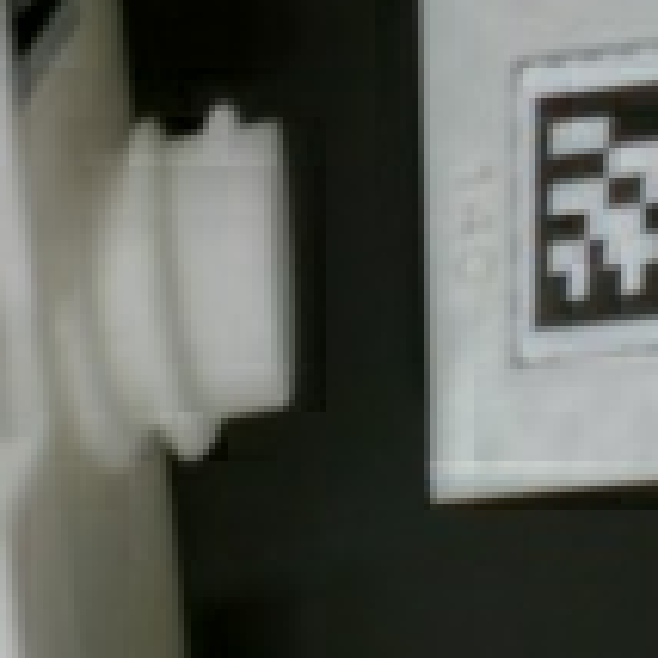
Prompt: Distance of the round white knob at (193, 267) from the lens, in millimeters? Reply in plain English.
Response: It's roughly 112 mm from the lens.

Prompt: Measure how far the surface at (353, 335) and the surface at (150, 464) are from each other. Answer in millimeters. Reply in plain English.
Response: Around 34 mm.

